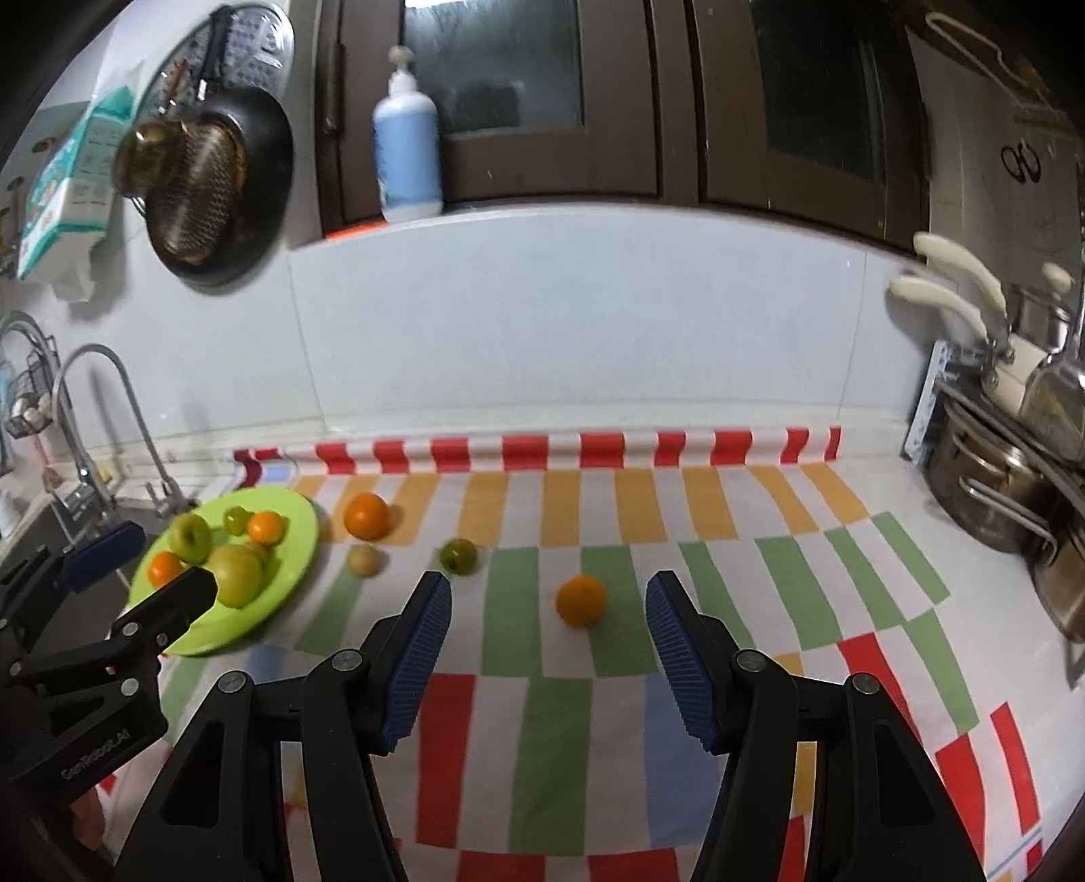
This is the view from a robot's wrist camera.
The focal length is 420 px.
Prompt: Which direction, right or left, gets the green plate at pixel (299, 543) over to the small orange at pixel (582, 599)?
a. right
b. left
Response: a

Prompt: Is the small orange at pixel (582, 599) too wide for gripper fingers that max out at 3 in?
a. No
b. Yes
Response: a

